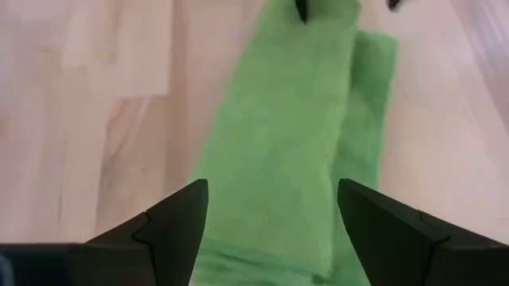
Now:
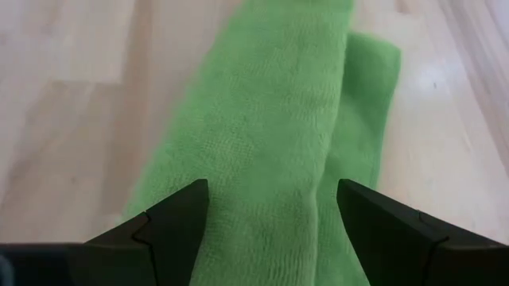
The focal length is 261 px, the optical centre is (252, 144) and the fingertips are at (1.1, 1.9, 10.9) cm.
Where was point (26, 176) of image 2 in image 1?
[112, 170]
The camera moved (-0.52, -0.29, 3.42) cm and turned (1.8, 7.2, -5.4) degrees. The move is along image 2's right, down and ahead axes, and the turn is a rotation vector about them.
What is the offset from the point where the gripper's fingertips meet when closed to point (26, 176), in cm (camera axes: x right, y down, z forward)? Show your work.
In image 1: (112, 170)
Lens distortion: small
Without the rotation = (112, 170) rotated by (-1.8, -7.2, 5.4) degrees = (64, 165)
Parallax in x = 64 − 26 = 38 px
Pixels from centre = 64 − 252 = -188 px
Depth = (focal length × move right − pixels from centre × move ahead) ÷ parallax = (261 × (-0.52) − (-188) × 3.42) ÷ 38 = (-135.72 − (-642.96)) ÷ 38 = 507.24 ÷ 38 = 13.3 cm
Right of the camera ≈ -11.7 cm
Down from the camera ≈ 1.7 cm
From the fingertips = (right, down, depth) − fingertips = (-11.7, 1.7, 13.3) − (1.1, 1.9, 10.9) = (-12.8, -0.2, 2.4) cm
Is that point where the fingertips would close? no
